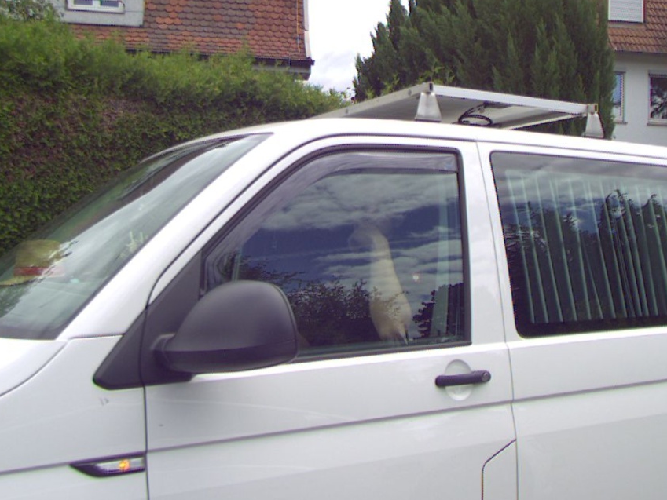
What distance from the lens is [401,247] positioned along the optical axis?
8.15 ft

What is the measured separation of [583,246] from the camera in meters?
2.71

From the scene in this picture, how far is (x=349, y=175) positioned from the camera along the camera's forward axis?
2356 mm

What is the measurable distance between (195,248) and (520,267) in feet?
3.61

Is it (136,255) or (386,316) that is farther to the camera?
(386,316)

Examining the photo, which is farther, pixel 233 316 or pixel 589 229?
pixel 233 316

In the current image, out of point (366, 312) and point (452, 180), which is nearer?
point (366, 312)

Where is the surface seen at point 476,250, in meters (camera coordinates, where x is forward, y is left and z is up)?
(2.38, -0.44, 0.00)

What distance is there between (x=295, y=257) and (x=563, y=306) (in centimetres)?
117

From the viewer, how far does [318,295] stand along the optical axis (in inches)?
103

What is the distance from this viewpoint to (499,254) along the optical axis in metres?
2.37

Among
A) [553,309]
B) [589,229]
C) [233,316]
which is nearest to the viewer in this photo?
[553,309]

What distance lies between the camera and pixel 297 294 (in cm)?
271

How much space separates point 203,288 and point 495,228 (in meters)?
0.96

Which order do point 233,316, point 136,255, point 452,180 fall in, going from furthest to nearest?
point 233,316 → point 452,180 → point 136,255

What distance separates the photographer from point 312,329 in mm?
2590

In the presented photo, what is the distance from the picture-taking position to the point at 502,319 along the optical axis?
2.38 meters

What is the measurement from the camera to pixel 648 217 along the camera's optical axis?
293 centimetres

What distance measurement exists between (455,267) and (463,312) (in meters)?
0.13

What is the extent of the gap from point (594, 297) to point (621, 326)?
132mm

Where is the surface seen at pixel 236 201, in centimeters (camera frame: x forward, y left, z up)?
(201, 25, 12)

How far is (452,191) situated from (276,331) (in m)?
0.81

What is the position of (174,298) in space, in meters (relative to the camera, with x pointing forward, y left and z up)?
(1.74, 0.36, -0.11)
